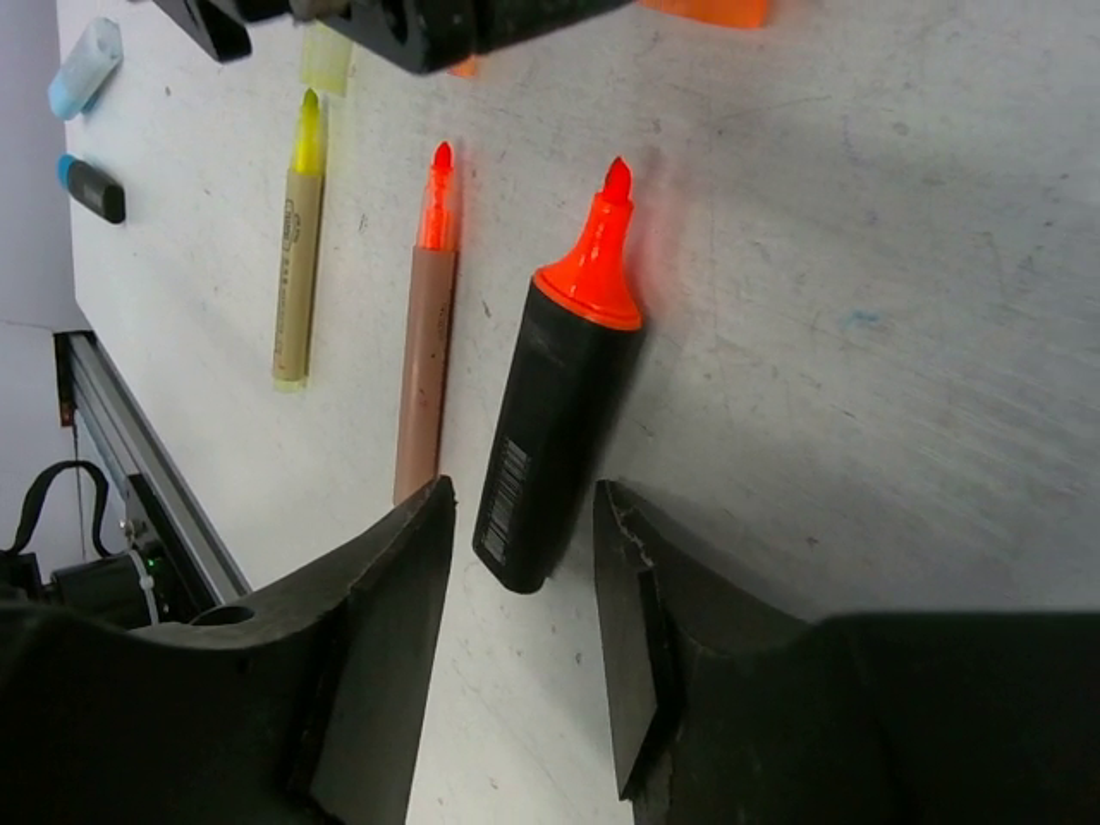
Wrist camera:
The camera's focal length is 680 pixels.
the black orange-tipped highlighter @ column 581, row 317 observed depth	12.8 cm
the orange pen @ column 437, row 241 observed depth	17.3 cm
the orange cap @ column 586, row 282 observed depth	12.9 cm
the yellow pen @ column 306, row 164 observed depth	22.0 cm
required jaw opening for the black orange-tipped highlighter @ column 581, row 317	2.3 cm
